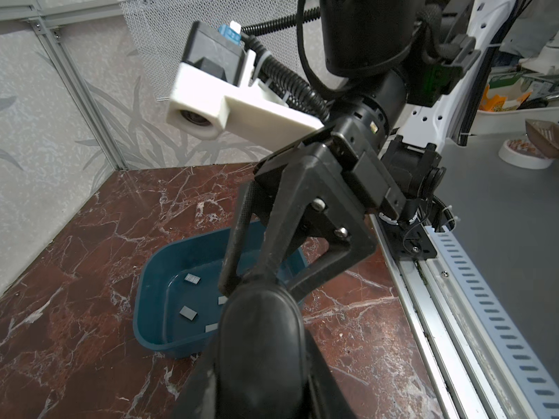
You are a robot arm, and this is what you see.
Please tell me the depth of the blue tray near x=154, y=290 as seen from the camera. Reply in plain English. Somewhere near 36.1 centimeters.
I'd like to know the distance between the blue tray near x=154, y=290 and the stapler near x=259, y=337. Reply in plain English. Estimated: 36.0 centimeters.
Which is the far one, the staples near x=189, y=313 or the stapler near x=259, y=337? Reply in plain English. It would be the staples.
